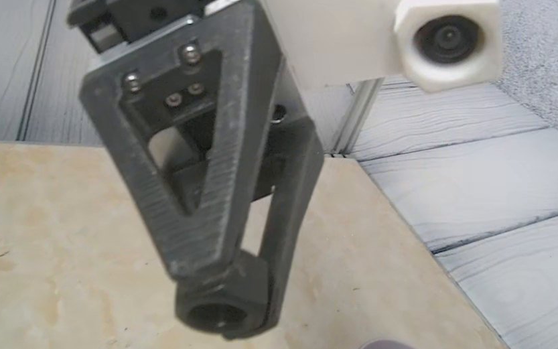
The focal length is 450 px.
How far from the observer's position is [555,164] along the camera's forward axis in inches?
24.74

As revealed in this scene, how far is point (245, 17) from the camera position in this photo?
13.6 cm

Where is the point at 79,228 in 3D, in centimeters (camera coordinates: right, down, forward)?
(-22.9, 5.7, 51.0)

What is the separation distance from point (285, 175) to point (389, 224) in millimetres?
597

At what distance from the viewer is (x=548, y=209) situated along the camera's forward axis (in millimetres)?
627

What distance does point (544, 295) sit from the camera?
615mm

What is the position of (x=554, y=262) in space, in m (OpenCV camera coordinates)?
(0.357, 0.105, 0.612)

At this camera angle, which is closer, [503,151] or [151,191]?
[151,191]

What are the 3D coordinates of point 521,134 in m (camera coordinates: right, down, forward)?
(0.350, -0.055, 0.666)

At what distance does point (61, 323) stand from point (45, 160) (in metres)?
0.22

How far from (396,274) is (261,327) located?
55.2cm

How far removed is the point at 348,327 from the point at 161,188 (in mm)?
471

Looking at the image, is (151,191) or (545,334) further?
(545,334)

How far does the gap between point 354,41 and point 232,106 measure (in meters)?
0.06

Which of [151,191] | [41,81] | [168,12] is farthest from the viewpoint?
[41,81]

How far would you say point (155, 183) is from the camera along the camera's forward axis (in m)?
0.12

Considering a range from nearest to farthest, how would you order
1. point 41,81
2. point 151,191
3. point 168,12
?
1. point 151,191
2. point 168,12
3. point 41,81

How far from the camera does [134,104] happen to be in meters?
0.14

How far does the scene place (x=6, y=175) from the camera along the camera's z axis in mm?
526

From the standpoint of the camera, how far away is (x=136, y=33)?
15.1cm

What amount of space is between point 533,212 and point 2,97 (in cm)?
73.8

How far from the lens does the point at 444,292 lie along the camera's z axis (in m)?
0.66
